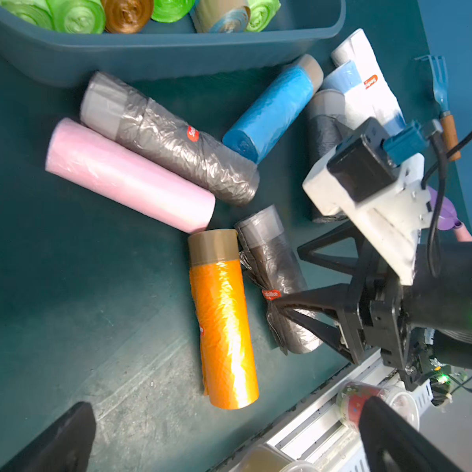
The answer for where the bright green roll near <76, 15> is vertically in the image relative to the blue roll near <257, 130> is up.
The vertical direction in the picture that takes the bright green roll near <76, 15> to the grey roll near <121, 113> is down.
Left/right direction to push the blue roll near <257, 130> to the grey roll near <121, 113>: left.
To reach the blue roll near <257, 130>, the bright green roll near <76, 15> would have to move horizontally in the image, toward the right.
